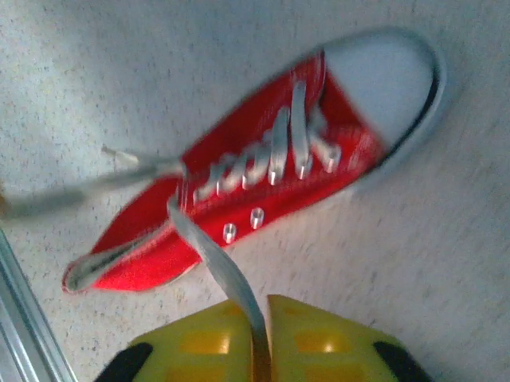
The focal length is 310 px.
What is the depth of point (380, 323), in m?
0.193
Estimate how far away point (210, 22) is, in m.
0.241
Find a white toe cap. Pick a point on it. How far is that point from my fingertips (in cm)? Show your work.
Where the fingertips would meet: at (260, 309), depth ≈ 9.3 cm
White toe cap: at (383, 69), depth ≈ 15.9 cm
Forward = object depth − fingertip depth = 15.9 − 9.3 = 6.6 cm
Right of the fingertips ≈ 6.4 cm
Down from the fingertips ≈ -9.8 cm
Straight-line distance = √(forward² + right² + down²) = √(6.6² + 6.4² + (-9.8)²) = 13.4 cm
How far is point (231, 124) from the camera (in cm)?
19.9
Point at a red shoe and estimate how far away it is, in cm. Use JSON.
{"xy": [330, 125], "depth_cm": 17.2}
